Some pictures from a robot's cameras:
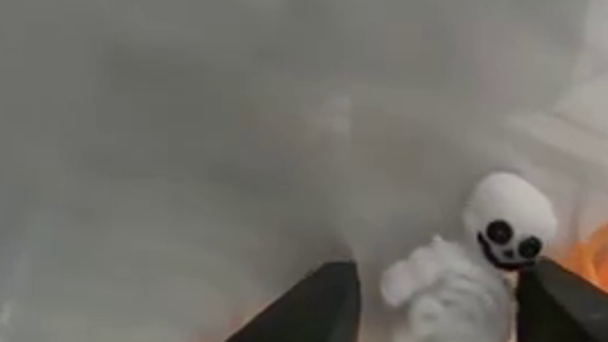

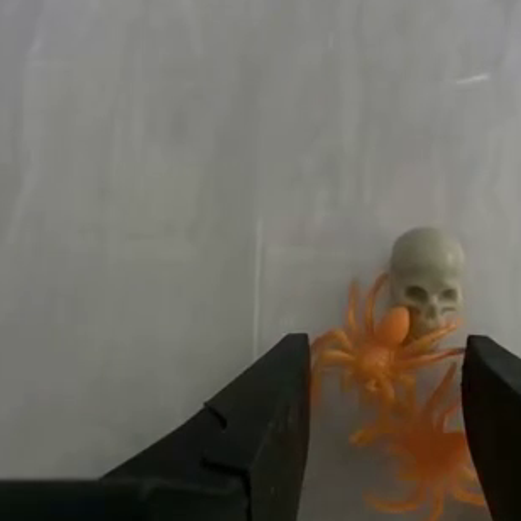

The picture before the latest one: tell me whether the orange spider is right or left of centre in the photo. Right
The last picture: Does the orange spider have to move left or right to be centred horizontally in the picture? Left
